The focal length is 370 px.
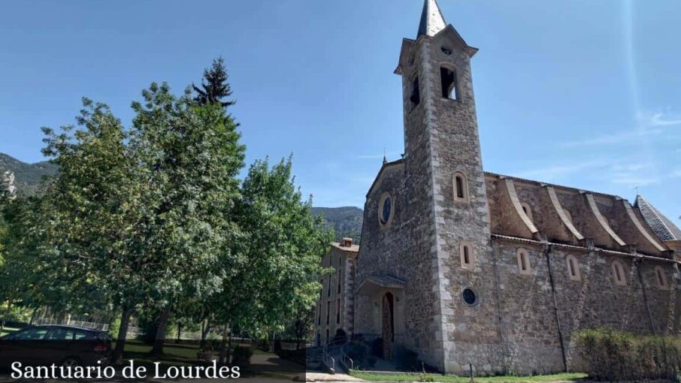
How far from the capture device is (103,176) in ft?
40.7

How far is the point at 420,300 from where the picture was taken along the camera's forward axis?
1873 centimetres

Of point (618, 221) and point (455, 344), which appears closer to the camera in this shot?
point (455, 344)

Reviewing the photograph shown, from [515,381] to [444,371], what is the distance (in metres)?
2.76

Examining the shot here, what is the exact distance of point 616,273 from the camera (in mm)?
21747

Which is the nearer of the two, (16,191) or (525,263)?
(16,191)

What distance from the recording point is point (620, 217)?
28.1m

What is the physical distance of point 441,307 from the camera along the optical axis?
55.9 ft

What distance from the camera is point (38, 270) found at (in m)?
10.9

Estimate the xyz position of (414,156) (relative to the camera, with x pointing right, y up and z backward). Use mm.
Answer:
(4550, 2171, -22740)

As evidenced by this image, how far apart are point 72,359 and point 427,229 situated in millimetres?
15550

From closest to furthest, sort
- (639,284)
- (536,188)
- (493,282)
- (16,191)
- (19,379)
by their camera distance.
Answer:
(19,379), (16,191), (493,282), (639,284), (536,188)

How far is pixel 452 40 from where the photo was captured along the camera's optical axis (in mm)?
24879

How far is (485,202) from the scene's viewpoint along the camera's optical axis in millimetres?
20370

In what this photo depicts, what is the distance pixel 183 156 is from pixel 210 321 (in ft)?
26.1

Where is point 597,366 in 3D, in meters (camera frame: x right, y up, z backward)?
(10.53, -7.17, -15.57)

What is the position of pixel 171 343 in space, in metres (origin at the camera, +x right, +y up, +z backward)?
(-15.59, -14.03, -33.77)

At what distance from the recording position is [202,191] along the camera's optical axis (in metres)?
13.6

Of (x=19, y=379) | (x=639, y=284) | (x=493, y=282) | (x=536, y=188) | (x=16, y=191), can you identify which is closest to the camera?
(x=19, y=379)

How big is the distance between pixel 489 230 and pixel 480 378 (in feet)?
23.4

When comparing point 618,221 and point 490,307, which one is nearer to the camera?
point 490,307

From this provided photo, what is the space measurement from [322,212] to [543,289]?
12.3m

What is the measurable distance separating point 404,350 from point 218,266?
1082 cm
